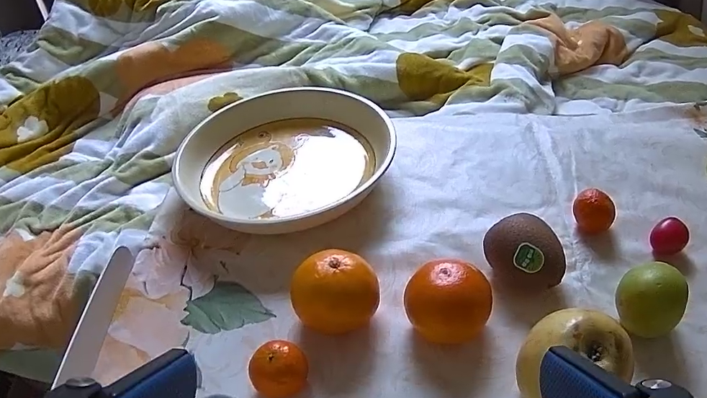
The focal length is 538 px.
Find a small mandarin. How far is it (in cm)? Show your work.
Location: (279, 369)
Opposite edges: (248, 369), (308, 369)
Apparent size = 308 - 248 = 60 px
Physical size ≈ 3.7 cm
Distance = focal length * physical size / apparent size = 538 * 3.7 / 60 = 33.2 cm
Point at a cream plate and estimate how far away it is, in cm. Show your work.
Location: (194, 178)
Opposite edges: (172, 181), (395, 140)
Apparent size = sqrt((395 - 172)^2 + (181 - 140)^2) = 227 px
Physical size ≈ 19.6 cm
Distance = focal length * physical size / apparent size = 538 * 19.6 / 227 = 46.5 cm
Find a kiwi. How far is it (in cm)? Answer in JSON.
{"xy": [524, 250], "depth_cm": 35.4}
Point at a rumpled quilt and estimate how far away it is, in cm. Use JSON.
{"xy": [29, 131], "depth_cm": 89.1}
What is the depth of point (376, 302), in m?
0.347
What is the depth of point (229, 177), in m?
0.481
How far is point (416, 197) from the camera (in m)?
0.452
